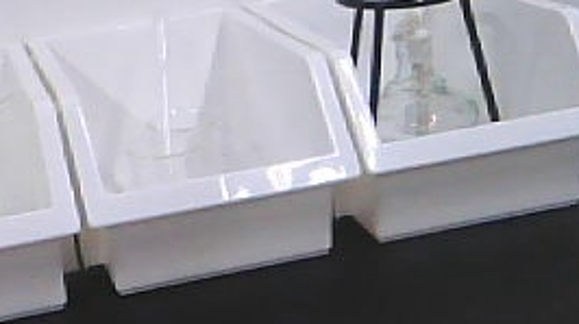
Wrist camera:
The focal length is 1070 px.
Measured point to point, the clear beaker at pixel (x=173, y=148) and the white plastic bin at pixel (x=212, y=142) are 2.9 centimetres apart.
